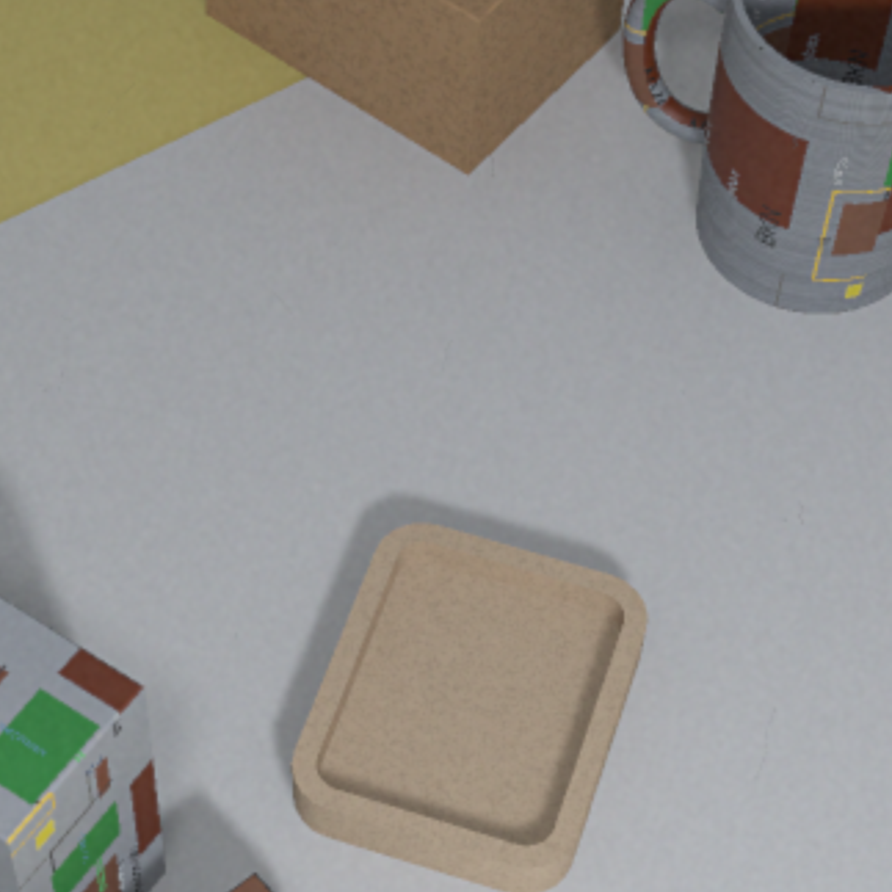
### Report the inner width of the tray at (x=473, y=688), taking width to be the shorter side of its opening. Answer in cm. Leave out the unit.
7

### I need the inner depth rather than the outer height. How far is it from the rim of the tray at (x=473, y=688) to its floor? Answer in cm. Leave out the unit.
1

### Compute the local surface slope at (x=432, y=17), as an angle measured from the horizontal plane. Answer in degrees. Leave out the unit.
90

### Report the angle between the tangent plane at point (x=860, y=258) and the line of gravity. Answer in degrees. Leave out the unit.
2

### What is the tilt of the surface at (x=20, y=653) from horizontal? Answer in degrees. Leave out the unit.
0

